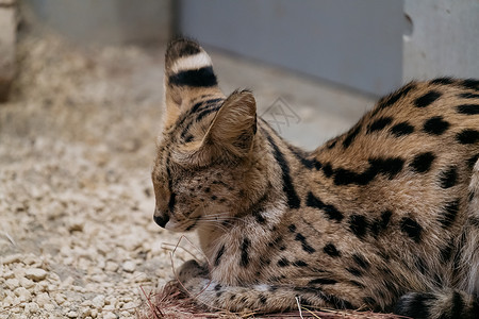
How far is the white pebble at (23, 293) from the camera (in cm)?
696.1
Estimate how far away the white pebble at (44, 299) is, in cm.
694.1
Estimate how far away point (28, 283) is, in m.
7.180
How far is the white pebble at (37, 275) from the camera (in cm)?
736.7
